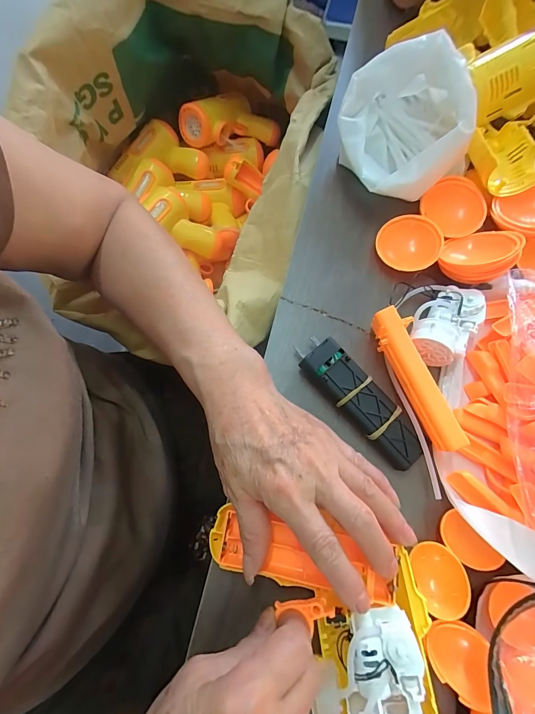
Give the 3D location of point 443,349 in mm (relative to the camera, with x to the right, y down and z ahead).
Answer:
(132, -5, 246)

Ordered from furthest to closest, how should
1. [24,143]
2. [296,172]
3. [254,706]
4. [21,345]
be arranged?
[296,172] > [24,143] > [21,345] > [254,706]

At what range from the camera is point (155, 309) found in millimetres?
242

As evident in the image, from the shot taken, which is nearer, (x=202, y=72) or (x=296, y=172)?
(x=296, y=172)

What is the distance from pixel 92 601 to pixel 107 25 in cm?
57.0

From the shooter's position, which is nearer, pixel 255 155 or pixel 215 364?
pixel 215 364

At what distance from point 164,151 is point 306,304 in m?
0.42

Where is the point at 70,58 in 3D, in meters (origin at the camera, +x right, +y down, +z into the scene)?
(-0.213, -0.323, 0.356)

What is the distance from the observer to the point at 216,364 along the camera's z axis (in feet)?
0.73

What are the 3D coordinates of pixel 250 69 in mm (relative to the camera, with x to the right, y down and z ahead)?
(-25, -432, 494)

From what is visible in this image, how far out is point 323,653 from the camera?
0.663ft

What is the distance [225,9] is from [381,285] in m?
0.42

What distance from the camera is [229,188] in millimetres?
526

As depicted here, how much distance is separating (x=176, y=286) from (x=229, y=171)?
1.112 ft

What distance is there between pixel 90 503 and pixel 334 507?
17.9cm

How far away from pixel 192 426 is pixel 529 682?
1.078 ft

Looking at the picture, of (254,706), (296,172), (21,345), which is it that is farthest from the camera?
(296,172)

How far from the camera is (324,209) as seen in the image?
12.77 inches

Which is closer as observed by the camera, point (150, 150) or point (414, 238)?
point (414, 238)

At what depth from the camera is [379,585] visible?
0.21 meters

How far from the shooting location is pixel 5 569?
150 mm

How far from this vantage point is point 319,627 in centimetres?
20.7

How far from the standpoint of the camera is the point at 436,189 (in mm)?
307
